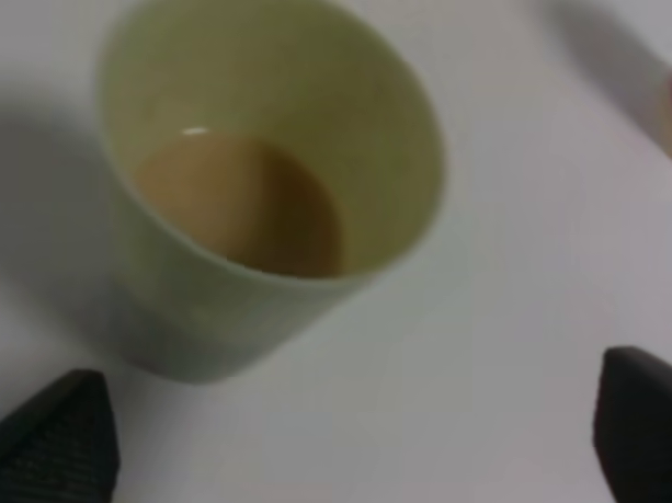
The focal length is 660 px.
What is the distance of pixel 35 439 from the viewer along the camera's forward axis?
0.10m

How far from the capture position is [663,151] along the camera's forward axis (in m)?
0.39

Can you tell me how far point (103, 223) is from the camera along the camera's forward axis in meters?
0.24

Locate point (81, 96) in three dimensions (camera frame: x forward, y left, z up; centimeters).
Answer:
(26.5, 10.0, 6.1)

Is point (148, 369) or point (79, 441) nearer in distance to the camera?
point (79, 441)

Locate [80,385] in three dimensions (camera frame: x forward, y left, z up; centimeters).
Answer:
(11.1, 4.2, -2.2)

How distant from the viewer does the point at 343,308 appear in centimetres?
26.2

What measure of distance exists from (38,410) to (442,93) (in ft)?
0.93

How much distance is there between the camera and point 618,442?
117 mm

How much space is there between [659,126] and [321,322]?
272 mm

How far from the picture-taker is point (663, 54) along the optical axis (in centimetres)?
45.1

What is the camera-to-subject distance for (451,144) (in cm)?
33.1

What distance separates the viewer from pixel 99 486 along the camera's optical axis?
0.384 ft

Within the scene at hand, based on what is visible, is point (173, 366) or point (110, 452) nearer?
point (110, 452)

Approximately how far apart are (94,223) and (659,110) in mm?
344

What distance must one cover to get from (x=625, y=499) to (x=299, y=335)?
5.83 inches
